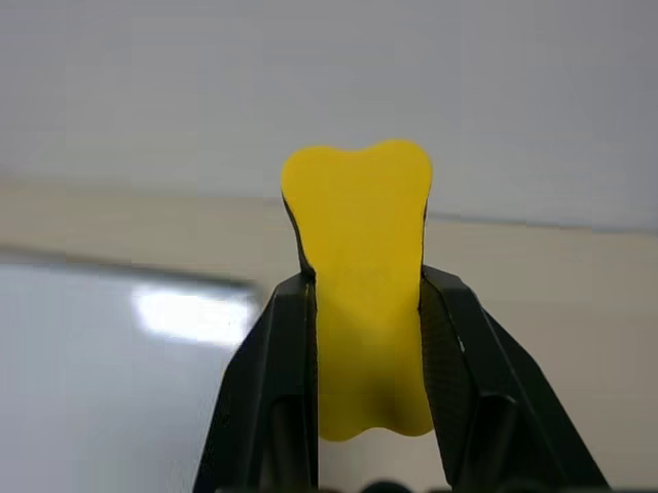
point-to-point distance the eraser near <359, 235>–pixel <317, 308>:
2 cm
distance from pixel <267, 406> to pixel <357, 225>:
5 cm
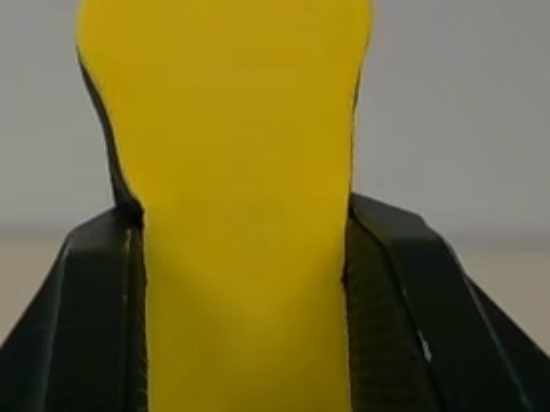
point-to-point distance the eraser near <236, 257>–pixel <341, 52>:
3 cm
distance from pixel <192, 160> to pixel <293, 277>:
2 cm
